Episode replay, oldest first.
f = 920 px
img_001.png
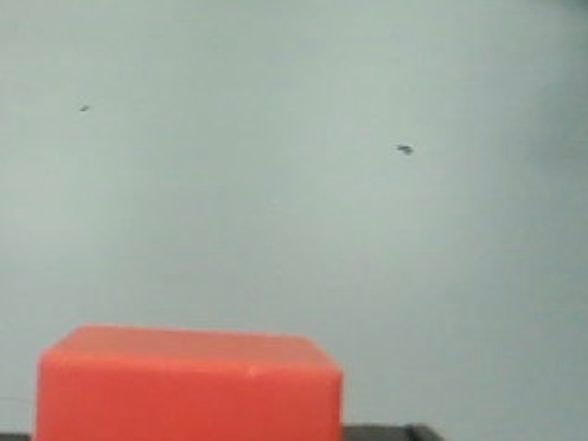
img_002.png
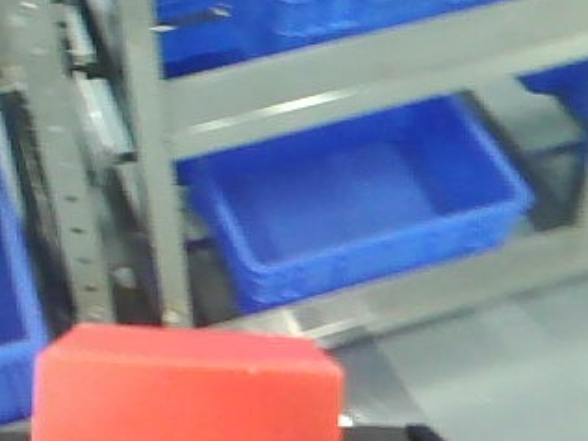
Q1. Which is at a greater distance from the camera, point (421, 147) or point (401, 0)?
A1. Point (421, 147)

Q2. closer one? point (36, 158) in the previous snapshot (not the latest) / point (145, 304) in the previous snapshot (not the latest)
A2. Point (145, 304) in the previous snapshot (not the latest)

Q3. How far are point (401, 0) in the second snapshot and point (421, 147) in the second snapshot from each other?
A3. 0.37 meters

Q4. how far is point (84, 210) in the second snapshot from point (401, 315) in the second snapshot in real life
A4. 0.46 meters

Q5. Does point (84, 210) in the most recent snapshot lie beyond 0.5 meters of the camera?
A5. Yes

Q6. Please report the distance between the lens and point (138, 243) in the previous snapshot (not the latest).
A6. 1.67 meters

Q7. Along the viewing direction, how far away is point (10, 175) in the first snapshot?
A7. 1.87 meters

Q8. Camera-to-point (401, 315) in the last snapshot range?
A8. 1.25 meters

